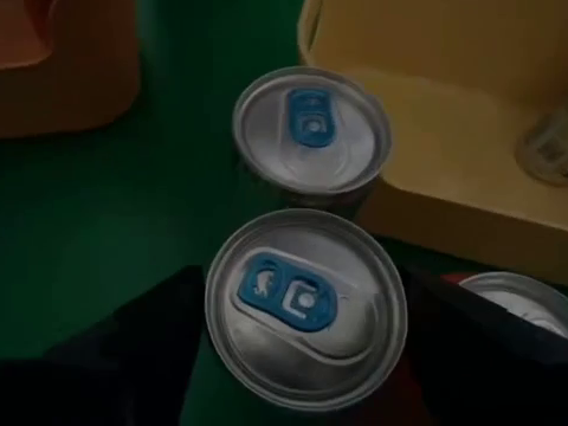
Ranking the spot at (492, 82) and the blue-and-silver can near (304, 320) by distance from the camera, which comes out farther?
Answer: the spot at (492, 82)
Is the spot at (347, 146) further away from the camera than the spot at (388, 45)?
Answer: no
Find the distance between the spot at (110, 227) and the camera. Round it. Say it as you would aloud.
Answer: twenty-four centimetres
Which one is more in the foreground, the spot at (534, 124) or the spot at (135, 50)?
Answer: the spot at (135, 50)
